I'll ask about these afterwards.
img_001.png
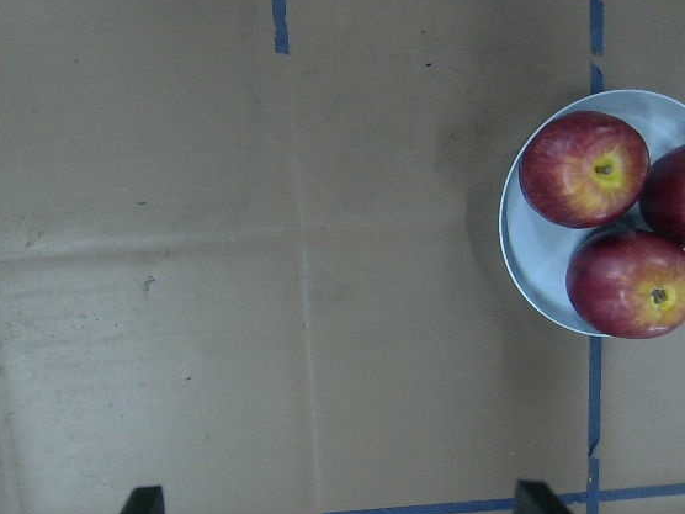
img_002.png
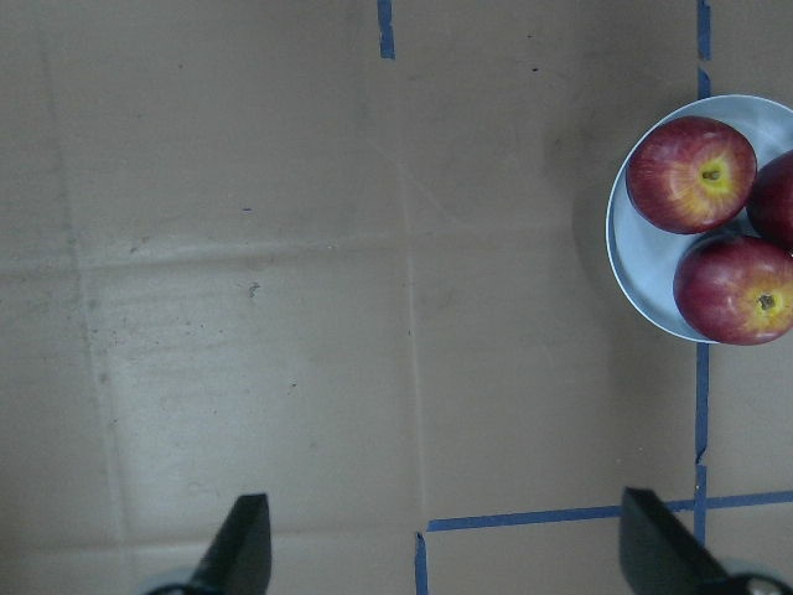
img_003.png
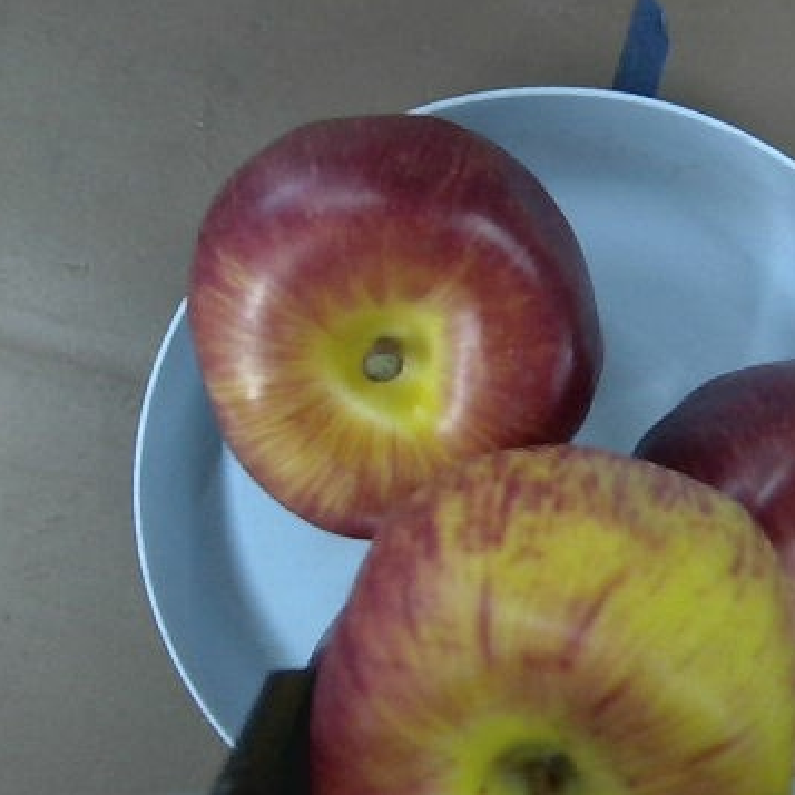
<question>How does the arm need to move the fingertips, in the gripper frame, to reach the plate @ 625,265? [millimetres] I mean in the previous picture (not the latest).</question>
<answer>161 millimetres right, 56 millimetres up and 288 millimetres forward, gripper frame.</answer>
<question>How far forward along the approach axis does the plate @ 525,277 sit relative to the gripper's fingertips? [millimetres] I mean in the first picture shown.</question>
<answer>Looks like 287 millimetres.</answer>
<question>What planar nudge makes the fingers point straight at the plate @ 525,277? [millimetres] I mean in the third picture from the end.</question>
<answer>Correction is 167 millimetres right and 42 millimetres up.</answer>
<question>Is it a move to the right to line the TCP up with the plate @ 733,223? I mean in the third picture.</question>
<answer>yes</answer>
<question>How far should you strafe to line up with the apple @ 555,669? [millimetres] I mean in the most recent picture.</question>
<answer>Something like 5 millimetres left.</answer>
